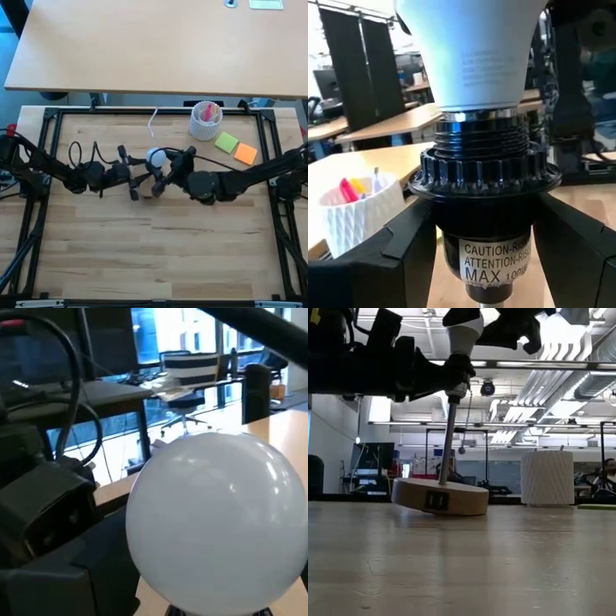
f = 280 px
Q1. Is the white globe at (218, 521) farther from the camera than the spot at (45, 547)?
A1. No.

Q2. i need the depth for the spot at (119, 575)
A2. 7.9 cm.

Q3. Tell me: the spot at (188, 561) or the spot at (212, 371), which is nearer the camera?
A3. The spot at (188, 561).

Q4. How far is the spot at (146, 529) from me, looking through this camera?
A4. 6.9 cm.

